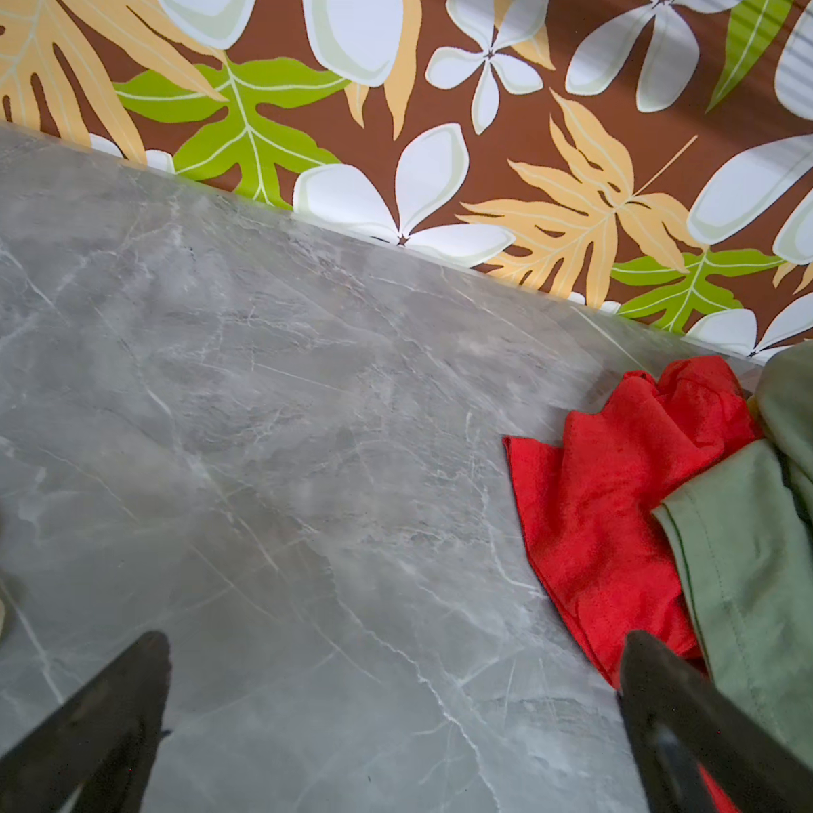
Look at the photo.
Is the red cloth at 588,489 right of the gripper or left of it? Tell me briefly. The red cloth at 588,489? right.
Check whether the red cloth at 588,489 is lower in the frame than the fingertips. No.
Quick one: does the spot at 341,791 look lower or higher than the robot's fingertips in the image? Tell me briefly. In the image, the spot at 341,791 appears lower than the robot's fingertips.
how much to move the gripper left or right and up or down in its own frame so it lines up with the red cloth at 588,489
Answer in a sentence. You'd move 0.136 m to the right and 0.103 m down.
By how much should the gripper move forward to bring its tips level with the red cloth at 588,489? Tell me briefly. Looks like 0.191 m.
